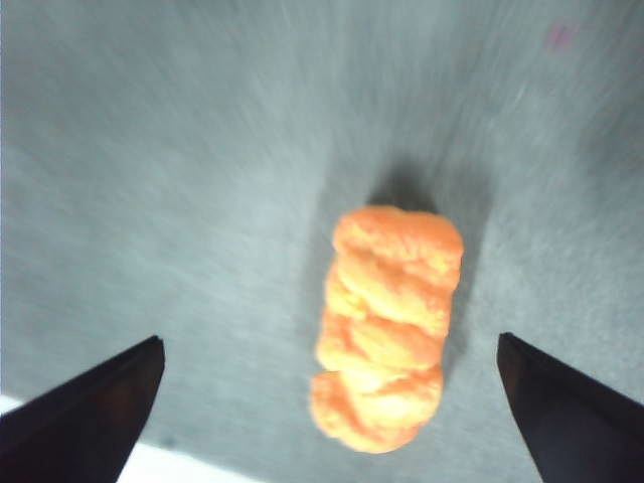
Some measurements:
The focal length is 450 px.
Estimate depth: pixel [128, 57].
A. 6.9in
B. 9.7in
B
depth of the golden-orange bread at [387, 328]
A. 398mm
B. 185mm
B
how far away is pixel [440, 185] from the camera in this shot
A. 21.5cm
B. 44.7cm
A
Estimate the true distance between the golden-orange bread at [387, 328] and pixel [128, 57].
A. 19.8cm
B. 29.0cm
A
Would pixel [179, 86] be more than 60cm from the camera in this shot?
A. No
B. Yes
A
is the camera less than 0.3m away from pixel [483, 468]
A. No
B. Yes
B
